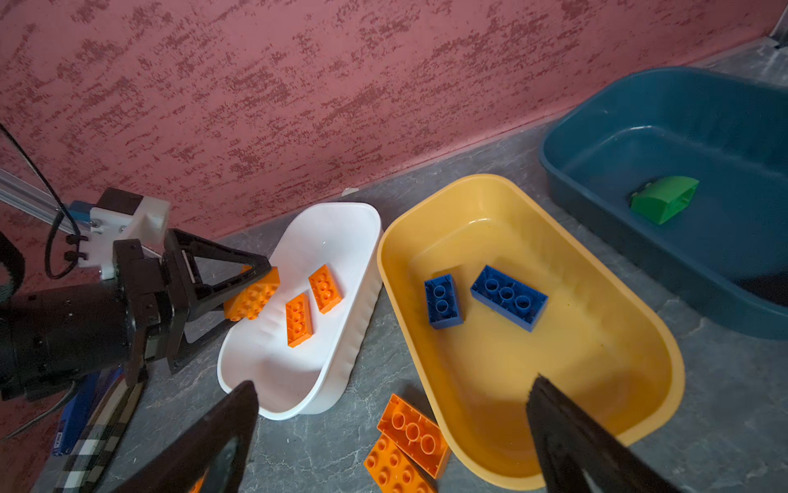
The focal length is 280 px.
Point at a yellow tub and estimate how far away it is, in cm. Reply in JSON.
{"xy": [554, 362], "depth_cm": 24.3}
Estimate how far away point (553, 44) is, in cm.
35.4
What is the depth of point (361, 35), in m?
0.343
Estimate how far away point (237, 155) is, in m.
0.480
